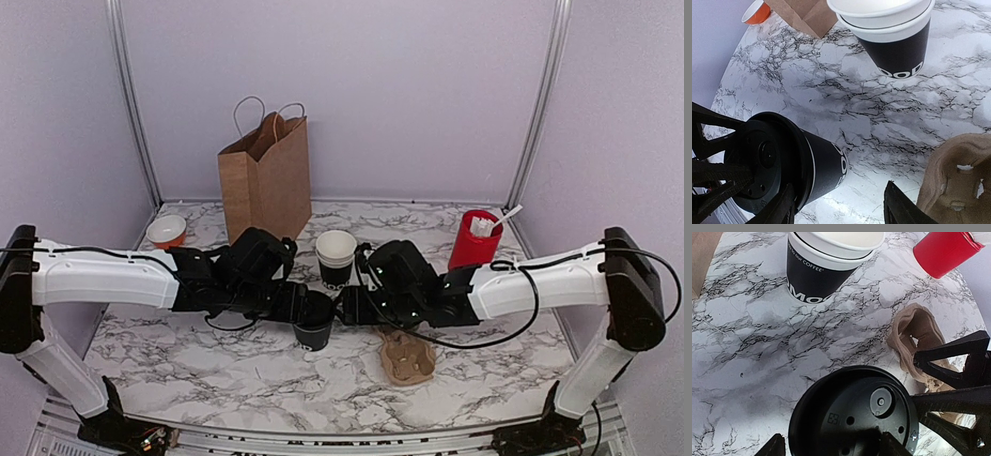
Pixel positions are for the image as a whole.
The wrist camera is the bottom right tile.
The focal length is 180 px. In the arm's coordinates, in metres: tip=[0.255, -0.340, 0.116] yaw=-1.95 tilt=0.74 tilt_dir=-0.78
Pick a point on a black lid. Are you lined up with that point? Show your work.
Black lid: at (853, 420)
Going straight down, the gripper lands at: (832, 442)
Gap right in the image ≈ 0.008 m
Gap up in the image ≈ 0.015 m
Image right, in the arm's axes = (cos(yaw), sin(yaw)) = (cos(-1.95), sin(-1.95)) = (-0.370, -0.929)
Image up, in the arm's axes = (-sin(yaw), cos(yaw)) = (0.929, -0.370)
Move = gap right × image right + gap up × image up = 0.008 × (-0.370, -0.929) + 0.015 × (0.929, -0.370) = (0.011, -0.013) m
Target = tip + move = (0.255, -0.340) + (0.011, -0.013) = (0.266, -0.353) m
Length of the move = √(0.011² + (-0.013)²) = 0.017 m
Lined up (within 0.02 m)? 0.017 < 0.02, so yes
